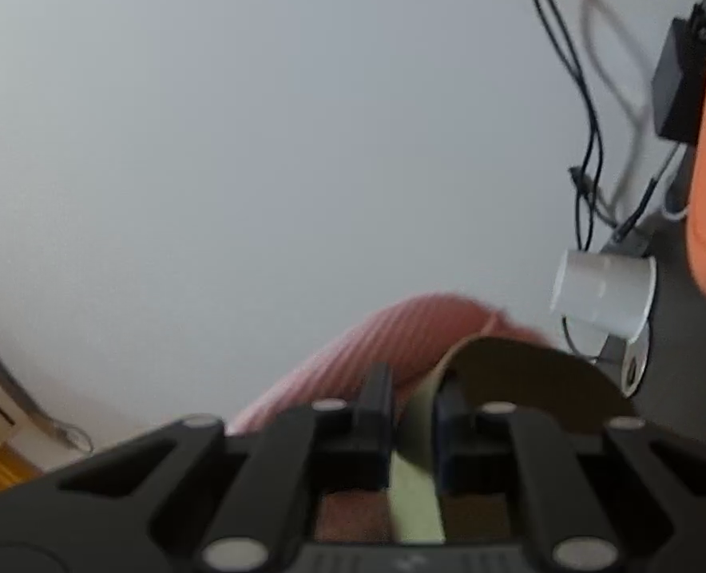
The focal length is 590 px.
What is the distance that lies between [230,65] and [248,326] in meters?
0.397

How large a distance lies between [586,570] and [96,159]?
0.680m

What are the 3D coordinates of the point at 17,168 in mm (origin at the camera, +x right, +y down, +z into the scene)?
(-467, -151, 715)

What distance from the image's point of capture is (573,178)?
431 mm

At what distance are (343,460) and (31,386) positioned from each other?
174.3 cm

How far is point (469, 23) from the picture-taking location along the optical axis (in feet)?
1.212

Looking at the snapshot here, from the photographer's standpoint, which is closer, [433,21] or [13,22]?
[433,21]

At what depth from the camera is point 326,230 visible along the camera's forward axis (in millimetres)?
583

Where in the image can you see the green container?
[523,377]

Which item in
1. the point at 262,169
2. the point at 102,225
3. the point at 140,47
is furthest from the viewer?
the point at 102,225

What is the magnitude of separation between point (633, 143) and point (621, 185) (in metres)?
0.042

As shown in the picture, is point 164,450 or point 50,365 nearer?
point 164,450

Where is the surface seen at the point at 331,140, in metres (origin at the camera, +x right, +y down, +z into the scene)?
(-0.019, -0.122, 0.492)

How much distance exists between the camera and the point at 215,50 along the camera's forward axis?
0.454 meters

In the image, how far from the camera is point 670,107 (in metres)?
0.298

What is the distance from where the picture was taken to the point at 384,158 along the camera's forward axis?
19.17 inches

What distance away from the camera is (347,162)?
505 millimetres

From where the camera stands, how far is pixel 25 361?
4.511ft
